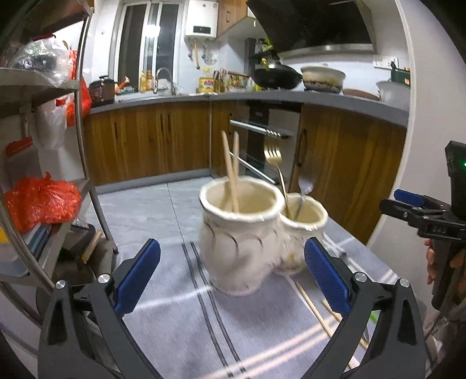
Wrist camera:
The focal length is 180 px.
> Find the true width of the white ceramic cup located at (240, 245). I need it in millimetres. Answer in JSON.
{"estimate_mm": 81}
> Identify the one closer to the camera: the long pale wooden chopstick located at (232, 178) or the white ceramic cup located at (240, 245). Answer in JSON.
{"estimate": "white ceramic cup"}
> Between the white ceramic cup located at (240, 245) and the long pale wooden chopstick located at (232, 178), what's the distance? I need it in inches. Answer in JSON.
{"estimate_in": 3.1}
